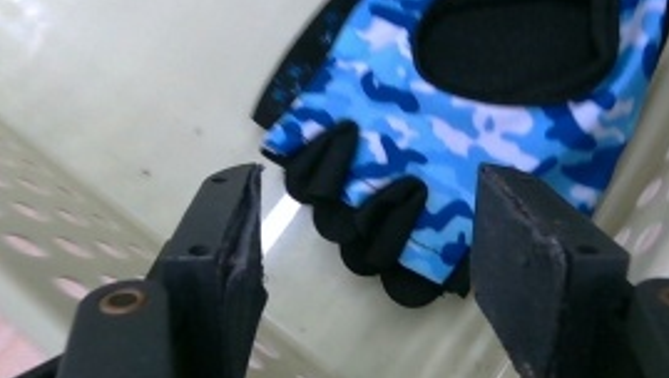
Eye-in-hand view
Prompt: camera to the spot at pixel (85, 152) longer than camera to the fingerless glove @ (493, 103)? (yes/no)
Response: yes

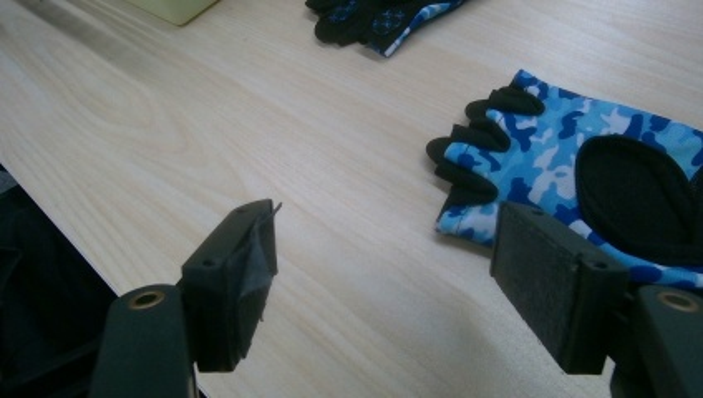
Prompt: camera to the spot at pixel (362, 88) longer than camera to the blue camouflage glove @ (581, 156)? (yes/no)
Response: yes

